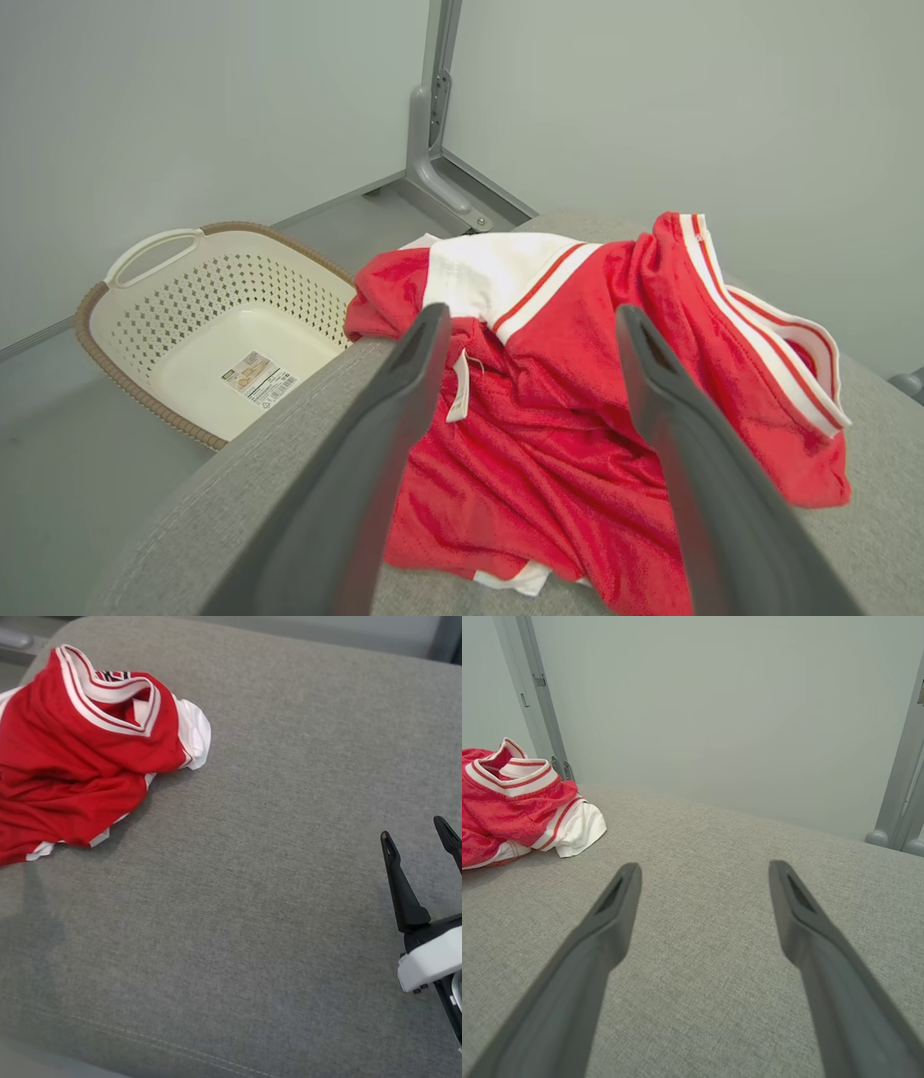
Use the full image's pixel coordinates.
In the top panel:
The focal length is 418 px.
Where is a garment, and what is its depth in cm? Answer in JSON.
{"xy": [562, 410], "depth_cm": 21.0}
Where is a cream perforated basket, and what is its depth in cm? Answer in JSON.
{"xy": [212, 316], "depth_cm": 59.3}
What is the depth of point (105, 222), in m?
0.45
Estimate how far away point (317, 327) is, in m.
0.62
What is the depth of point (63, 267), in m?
0.43
